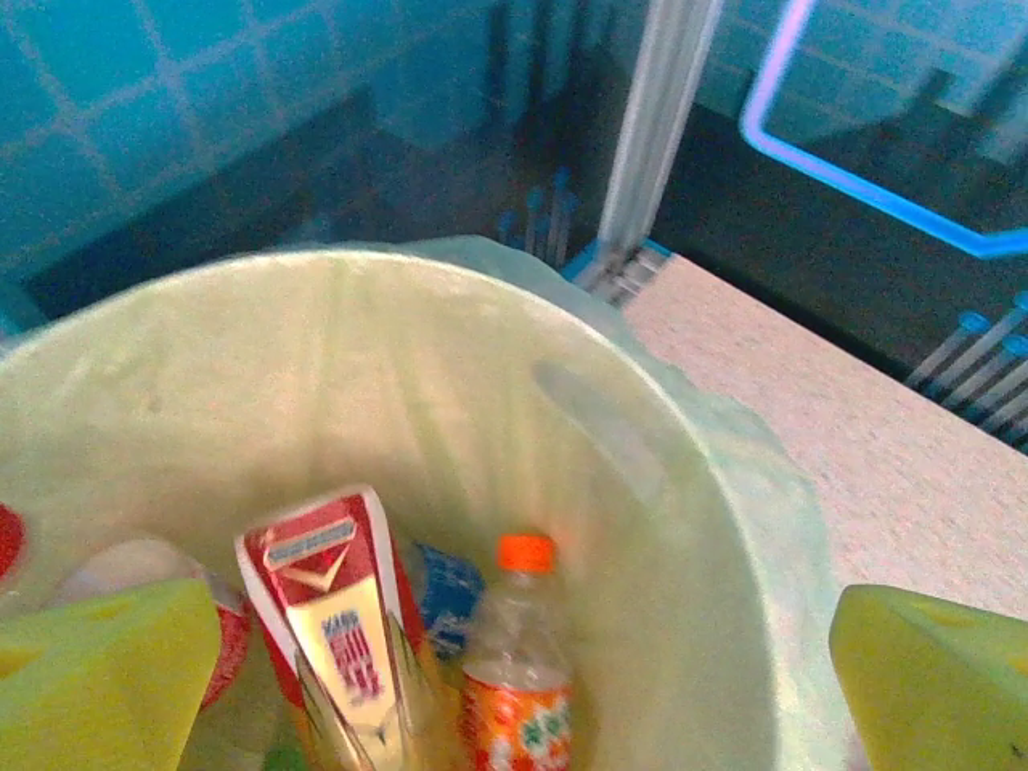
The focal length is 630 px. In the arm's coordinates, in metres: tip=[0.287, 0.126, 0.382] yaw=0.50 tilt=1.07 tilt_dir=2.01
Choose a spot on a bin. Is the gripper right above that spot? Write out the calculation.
Bin: pixel (675, 482)
Where the gripper would land: (475, 740)
Error right in the image ≈ 0.060 m
Error up in the image ≈ 0.068 m
Image right, in the arm's axes = (cos(yaw), sin(yaw)) = (cos(0.50), sin(0.50)) = (0.878, 0.479)
Image up, in the arm's axes = (-sin(yaw), cos(yaw)) = (-0.479, 0.878)
Move = error right × image right + error up × image up = 0.060 × (0.878, 0.479) + 0.068 × (-0.479, 0.878) = (0.020, 0.088) m
New position = tip + move = (0.287, 0.126) + (0.020, 0.088) = (0.307, 0.214) m
Distance to move = √(0.020² + 0.088²) = 0.090 m
Lined up (within 0.02 m)? 0.090 ≥ 0.02, so no
